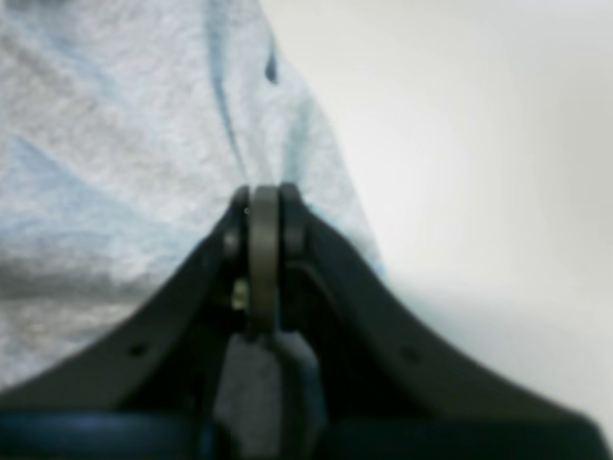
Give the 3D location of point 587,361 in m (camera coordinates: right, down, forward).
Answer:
(0.101, 0.048, 0.136)

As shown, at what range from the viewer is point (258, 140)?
148 millimetres

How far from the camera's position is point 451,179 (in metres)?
0.152

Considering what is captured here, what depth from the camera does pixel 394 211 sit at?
15.0 cm

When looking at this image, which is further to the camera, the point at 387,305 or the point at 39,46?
the point at 39,46

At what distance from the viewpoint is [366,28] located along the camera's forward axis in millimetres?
170

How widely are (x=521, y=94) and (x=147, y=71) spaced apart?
0.173 metres

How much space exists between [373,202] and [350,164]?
0.76 inches

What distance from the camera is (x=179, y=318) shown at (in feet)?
0.212

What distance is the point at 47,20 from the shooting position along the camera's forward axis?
0.178 metres

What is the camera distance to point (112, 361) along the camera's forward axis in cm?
5.3

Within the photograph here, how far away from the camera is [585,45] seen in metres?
0.164

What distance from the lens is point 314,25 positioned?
0.562 feet

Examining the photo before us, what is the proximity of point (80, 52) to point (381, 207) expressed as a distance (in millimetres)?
173

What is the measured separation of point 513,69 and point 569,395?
0.437 ft

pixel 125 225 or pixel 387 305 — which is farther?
pixel 125 225

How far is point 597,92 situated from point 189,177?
0.177 metres

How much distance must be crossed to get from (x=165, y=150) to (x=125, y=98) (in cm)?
3.8

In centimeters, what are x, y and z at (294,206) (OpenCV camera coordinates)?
(-0.4, -0.7, 9.8)

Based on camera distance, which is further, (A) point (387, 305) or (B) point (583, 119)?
(B) point (583, 119)

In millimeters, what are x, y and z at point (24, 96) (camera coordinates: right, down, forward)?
(-137, -65, 157)
